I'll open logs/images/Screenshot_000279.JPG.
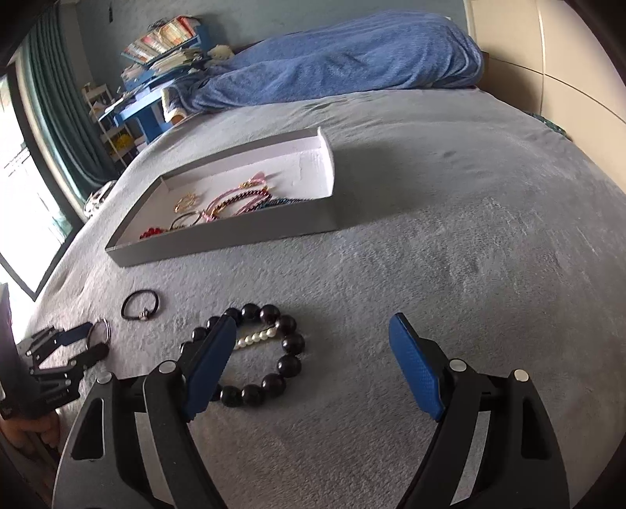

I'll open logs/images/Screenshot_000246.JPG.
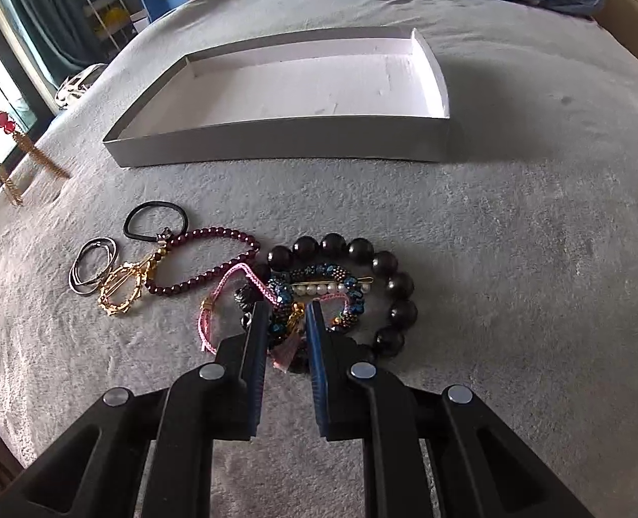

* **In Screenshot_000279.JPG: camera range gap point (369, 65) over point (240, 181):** 35 centimetres
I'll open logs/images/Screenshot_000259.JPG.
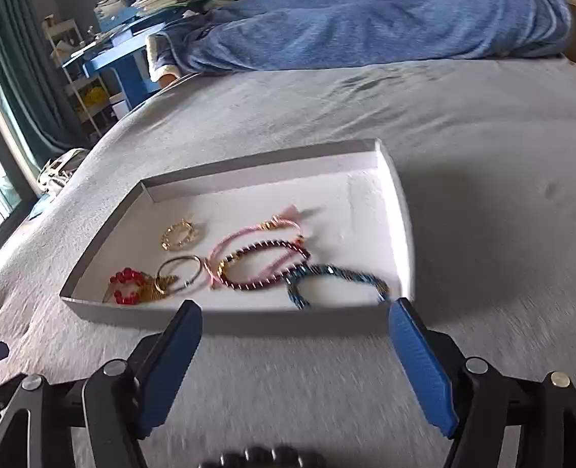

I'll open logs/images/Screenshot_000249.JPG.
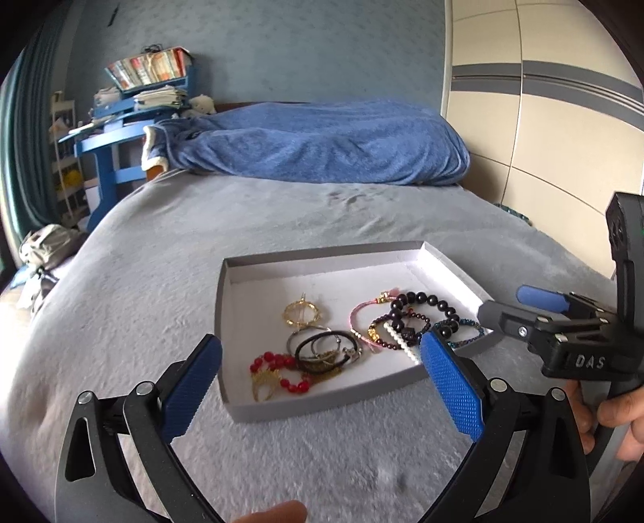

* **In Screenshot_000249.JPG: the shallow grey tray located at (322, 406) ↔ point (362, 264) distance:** 22 centimetres
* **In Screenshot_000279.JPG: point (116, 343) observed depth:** 17 centimetres
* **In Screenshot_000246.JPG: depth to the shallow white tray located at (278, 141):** 20 centimetres
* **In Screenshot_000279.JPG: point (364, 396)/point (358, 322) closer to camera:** point (364, 396)
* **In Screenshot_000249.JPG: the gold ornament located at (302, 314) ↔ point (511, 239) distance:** 61 centimetres
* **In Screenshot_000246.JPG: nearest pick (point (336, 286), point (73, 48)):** point (336, 286)
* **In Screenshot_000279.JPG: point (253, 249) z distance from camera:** 22 centimetres
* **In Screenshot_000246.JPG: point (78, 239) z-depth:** 21 centimetres
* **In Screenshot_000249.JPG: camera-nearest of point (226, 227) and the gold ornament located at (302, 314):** the gold ornament located at (302, 314)
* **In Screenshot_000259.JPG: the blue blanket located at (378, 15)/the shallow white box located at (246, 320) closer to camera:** the shallow white box
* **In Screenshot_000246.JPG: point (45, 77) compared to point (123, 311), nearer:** point (123, 311)
